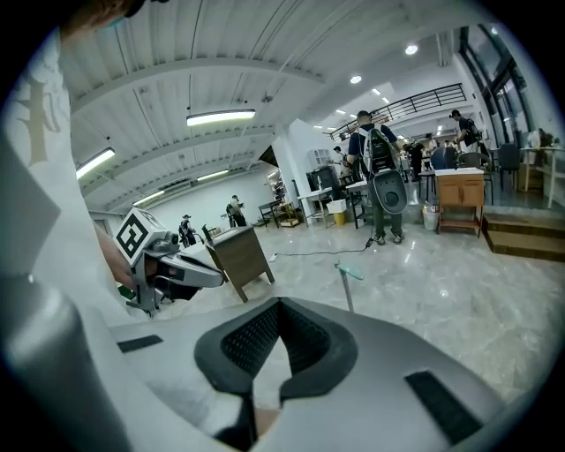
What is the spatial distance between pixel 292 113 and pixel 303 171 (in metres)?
1.477

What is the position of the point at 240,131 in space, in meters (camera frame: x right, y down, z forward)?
(-0.975, -2.384, 2.641)

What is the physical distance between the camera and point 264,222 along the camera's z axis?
523.1 centimetres

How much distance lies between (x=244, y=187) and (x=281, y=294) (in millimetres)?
4765

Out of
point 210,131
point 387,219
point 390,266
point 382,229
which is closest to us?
point 390,266

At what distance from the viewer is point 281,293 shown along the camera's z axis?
4.405 feet

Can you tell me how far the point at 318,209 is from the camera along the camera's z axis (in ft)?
10.982

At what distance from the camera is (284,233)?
3.365 meters

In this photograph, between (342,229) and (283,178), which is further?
(283,178)

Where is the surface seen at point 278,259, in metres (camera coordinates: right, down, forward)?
(-0.054, 0.426, 2.127)

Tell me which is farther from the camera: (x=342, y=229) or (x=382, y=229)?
(x=342, y=229)

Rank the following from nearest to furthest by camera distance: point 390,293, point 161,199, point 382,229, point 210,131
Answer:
point 390,293 → point 382,229 → point 210,131 → point 161,199

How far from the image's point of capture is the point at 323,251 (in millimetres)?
1888

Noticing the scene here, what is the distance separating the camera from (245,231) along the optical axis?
136.9cm

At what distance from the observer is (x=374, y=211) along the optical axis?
1466 mm

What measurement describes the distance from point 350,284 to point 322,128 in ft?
22.184

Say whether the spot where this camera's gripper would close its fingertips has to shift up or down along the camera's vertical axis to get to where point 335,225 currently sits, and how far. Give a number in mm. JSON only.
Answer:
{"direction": "up", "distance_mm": 205}

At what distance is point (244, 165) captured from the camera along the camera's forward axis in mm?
4761

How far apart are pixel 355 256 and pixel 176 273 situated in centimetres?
169.9

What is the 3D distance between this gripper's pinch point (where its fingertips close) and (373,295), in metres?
1.191

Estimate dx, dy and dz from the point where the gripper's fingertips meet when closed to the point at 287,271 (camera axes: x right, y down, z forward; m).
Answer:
(0.079, 0.457, 1.610)

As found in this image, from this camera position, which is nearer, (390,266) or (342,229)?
(390,266)

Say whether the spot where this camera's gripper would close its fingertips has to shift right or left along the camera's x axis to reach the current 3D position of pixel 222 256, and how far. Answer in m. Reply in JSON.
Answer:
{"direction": "left", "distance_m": 0.562}

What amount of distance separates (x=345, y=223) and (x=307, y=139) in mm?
3527

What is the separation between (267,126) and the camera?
2.932 meters

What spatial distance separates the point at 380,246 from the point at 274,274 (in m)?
1.404

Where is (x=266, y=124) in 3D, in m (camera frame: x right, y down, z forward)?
(-0.395, -2.719, 2.814)
